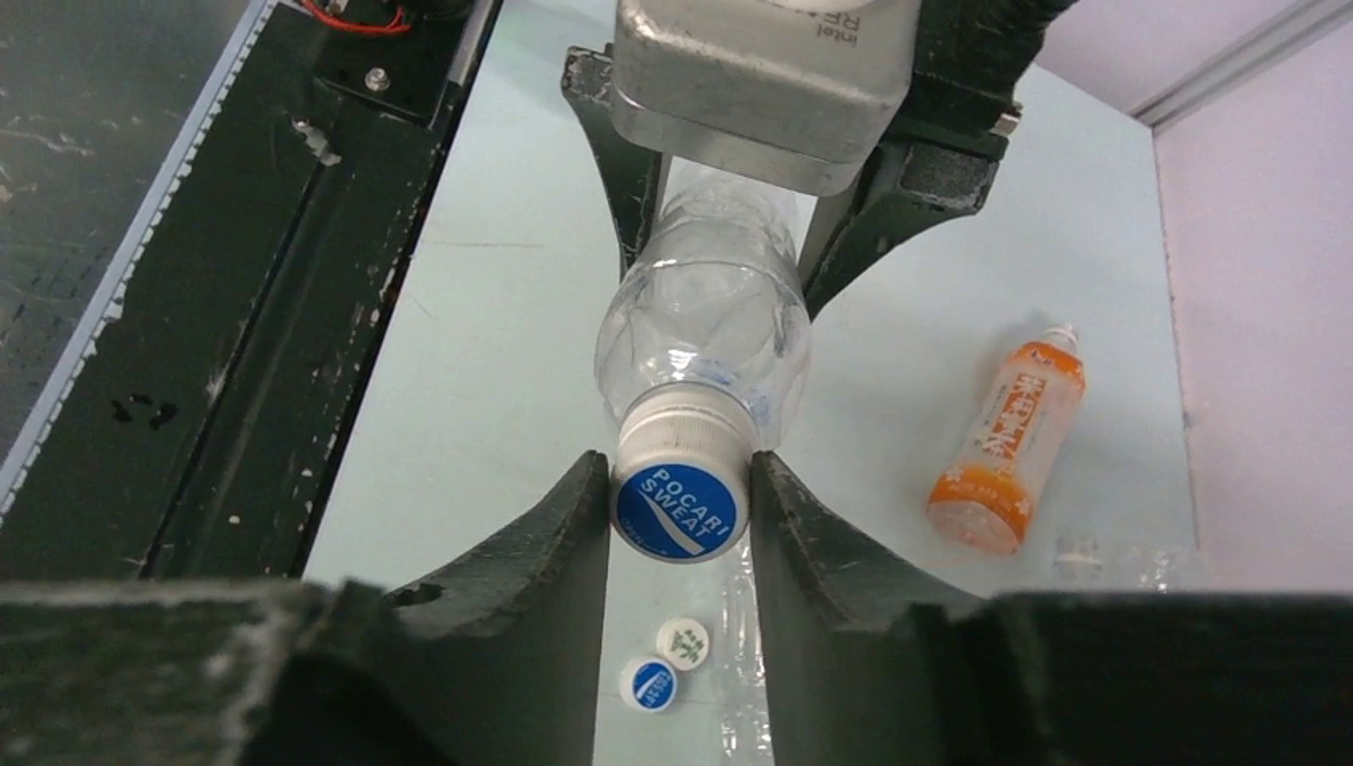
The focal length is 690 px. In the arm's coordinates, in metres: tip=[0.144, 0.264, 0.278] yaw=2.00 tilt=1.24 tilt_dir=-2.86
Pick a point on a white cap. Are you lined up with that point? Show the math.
White cap: pixel (688, 430)
Spot straight below the gripper: (678, 466)
Gap right in the image ≈ -0.004 m
Gap up in the image ≈ 0.004 m
Image right, in the arm's axes = (cos(yaw), sin(yaw)) = (cos(2.00), sin(2.00)) = (-0.416, 0.909)
Image up, in the arm's axes = (-sin(yaw), cos(yaw)) = (-0.909, -0.416)
Move = gap right × image right + gap up × image up = -0.004 × (-0.416, 0.909) + 0.004 × (-0.909, -0.416) = (-0.002, -0.005) m
New position = tip + move = (0.144, 0.264) + (-0.002, -0.005) = (0.142, 0.259) m
Distance to move = √((-0.002)² + (-0.005)²) = 0.005 m
Lined up (within 0.02 m)? 0.005 < 0.02, so yes
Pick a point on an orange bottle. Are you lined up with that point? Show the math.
Orange bottle: pixel (983, 495)
Spot straight below the gripper: (678, 466)
Gap right in the image ≈ 0.307 m
Gap up in the image ≈ 0.044 m (measured parallel to the ground, though from here the point appears below the landing spot)
Image right, in the arm's axes = (cos(yaw), sin(yaw)) = (cos(2.00), sin(2.00)) = (-0.416, 0.909)
Image up, in the arm's axes = (-sin(yaw), cos(yaw)) = (-0.909, -0.416)
Move = gap right × image right + gap up × image up = 0.307 × (-0.416, 0.909) + 0.044 × (-0.909, -0.416) = (-0.168, 0.261) m
New position = tip + move = (0.144, 0.264) + (-0.168, 0.261) = (-0.024, 0.525) m
Distance to move = √((-0.168)² + 0.261²) = 0.310 m
Lined up (within 0.02 m)? 0.310 ≥ 0.02, so no
